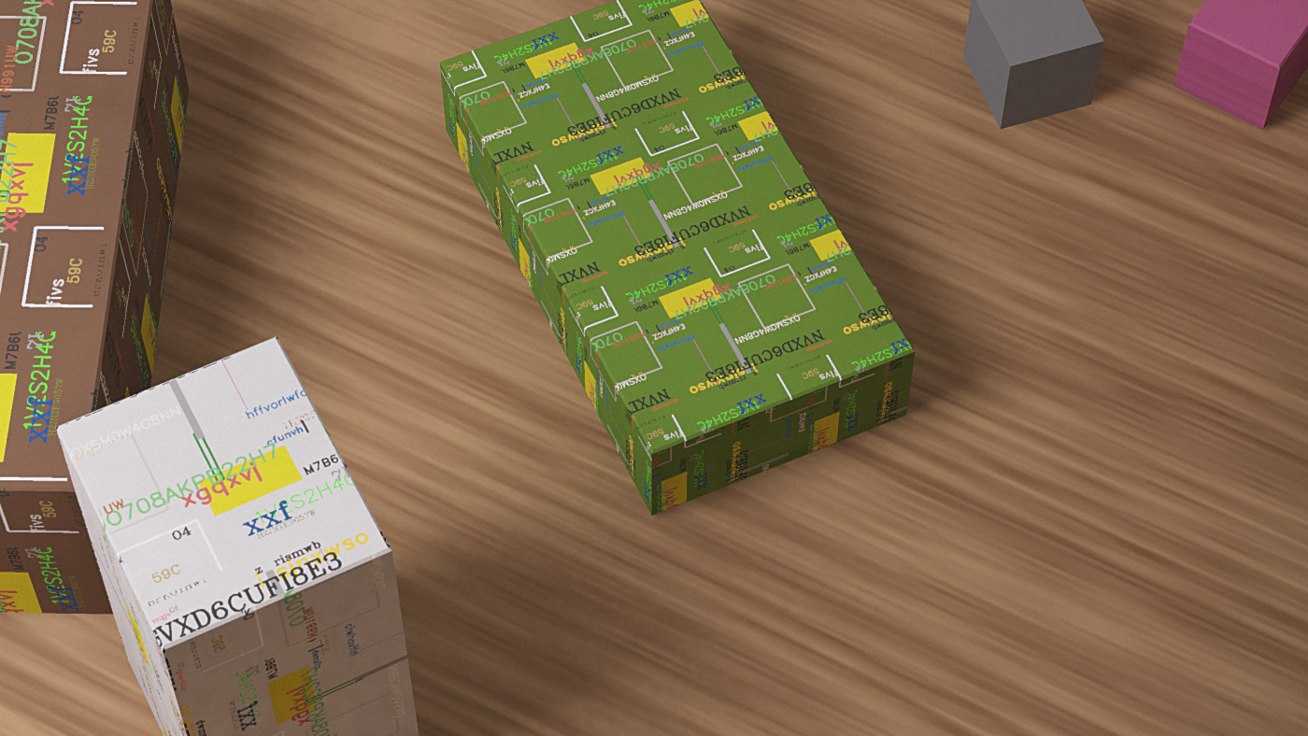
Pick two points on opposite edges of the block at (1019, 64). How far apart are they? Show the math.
Physical size ≈ 4.7 cm
Edge pixels: (967, 64), (1099, 64)
Apparent size = 1099 - 967 = 132 px
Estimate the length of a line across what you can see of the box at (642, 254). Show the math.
Physical size ≈ 9.6 cm
Edge pixels: (541, 308), (802, 169)
Apparent size = √((802 - 541)² + (308 - 169)²) = 296 px
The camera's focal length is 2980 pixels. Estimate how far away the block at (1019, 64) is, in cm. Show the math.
Distance = focal length · physical size / apparent size = 2980 · 4.7 / 132 = 106.1 cm
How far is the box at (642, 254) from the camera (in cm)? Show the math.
Distance = focal length · physical size / apparent size = 2980 · 9.6 / 296 = 96.6 cm
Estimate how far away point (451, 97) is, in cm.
98.7
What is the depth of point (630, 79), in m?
0.980
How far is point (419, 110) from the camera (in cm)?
102.1
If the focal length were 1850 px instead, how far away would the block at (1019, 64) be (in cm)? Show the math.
Distance = focal length · physical size / apparent size = 1850 · 4.7 / 132 = 65.9 cm
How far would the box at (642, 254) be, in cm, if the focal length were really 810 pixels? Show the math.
Distance = focal length · physical size / apparent size = 810 · 9.6 / 296 = 26.3 cm
